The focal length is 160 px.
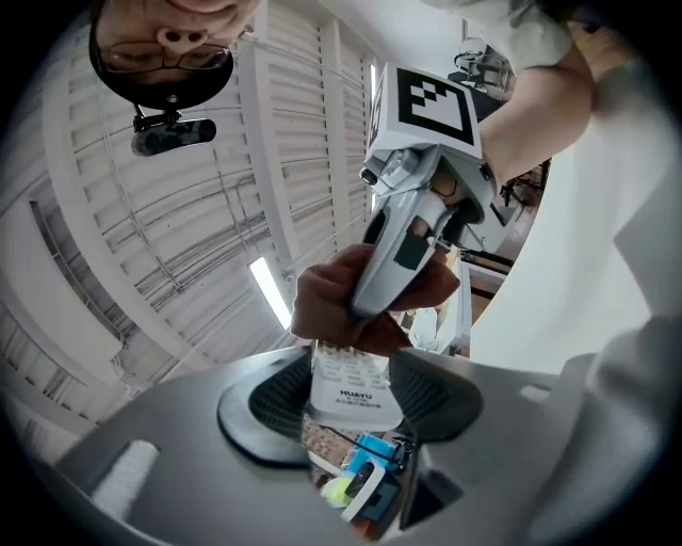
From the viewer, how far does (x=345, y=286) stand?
0.12 m

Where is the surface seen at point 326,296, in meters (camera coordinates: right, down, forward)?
(-0.014, 0.020, 0.118)

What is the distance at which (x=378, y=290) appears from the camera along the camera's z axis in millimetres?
112

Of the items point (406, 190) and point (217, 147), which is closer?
point (406, 190)

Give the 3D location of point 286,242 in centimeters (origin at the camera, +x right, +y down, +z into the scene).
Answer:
(-81.8, -38.1, 213.4)

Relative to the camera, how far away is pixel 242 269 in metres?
1.93

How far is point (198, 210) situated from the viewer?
1.27 meters

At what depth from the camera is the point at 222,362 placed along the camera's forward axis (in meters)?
1.86

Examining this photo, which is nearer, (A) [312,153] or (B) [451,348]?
(B) [451,348]

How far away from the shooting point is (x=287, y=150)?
1935mm

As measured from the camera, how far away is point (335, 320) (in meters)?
0.12

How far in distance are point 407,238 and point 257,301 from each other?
2607mm

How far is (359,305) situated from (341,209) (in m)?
3.48

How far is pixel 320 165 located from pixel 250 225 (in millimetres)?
1661

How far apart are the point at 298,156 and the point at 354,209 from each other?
7.133 ft

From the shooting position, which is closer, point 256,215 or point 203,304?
point 203,304

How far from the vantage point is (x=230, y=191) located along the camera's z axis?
1513mm

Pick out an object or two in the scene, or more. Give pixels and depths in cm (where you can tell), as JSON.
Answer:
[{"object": "cloth", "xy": [334, 304], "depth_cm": 11.9}, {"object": "remote", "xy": [347, 386]}]
